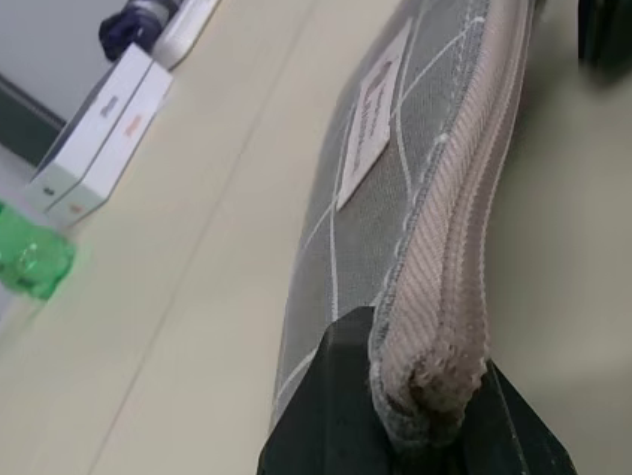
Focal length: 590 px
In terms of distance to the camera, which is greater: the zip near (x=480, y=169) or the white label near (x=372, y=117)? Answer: The white label
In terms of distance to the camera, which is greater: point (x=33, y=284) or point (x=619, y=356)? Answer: Point (x=33, y=284)
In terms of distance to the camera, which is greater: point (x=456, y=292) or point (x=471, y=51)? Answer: Point (x=471, y=51)
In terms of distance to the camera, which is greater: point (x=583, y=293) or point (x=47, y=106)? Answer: Point (x=47, y=106)
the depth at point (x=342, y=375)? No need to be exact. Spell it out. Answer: Three inches
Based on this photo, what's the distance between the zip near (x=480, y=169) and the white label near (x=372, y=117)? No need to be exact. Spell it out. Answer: Three inches
